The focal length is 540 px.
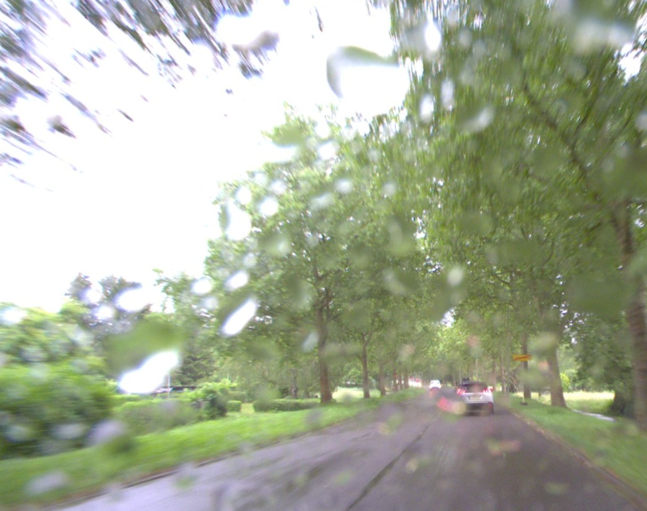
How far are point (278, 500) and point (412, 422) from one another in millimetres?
13827

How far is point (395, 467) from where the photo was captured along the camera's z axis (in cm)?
922

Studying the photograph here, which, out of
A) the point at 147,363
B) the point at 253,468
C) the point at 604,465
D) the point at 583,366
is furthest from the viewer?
the point at 147,363

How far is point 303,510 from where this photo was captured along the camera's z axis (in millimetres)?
6413

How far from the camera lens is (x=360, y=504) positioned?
21.4 feet

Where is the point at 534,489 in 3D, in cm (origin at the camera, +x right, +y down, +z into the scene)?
(283, 311, 666)

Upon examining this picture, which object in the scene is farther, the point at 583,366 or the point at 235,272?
the point at 583,366

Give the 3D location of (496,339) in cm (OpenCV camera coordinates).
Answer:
(1797, 812, 5461)

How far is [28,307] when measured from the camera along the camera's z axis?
28.8 meters

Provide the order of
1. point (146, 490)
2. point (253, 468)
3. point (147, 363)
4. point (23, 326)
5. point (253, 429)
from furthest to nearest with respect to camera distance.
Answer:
point (147, 363) → point (23, 326) → point (253, 429) → point (253, 468) → point (146, 490)

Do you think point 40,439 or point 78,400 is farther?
point 78,400

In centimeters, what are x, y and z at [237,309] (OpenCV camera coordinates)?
(-378, 263, 2797)

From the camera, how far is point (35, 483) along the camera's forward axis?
339 inches

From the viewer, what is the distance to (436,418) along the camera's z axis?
71.7 feet

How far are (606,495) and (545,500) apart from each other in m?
0.92

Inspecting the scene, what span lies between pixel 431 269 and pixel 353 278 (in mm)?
6777

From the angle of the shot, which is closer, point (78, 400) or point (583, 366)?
point (78, 400)

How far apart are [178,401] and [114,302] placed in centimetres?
4794

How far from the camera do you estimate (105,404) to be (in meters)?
22.0

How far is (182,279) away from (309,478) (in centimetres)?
2570

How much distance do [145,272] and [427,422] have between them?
18.4m

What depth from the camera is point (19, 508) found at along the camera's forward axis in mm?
7398

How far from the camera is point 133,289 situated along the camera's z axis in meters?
88.2
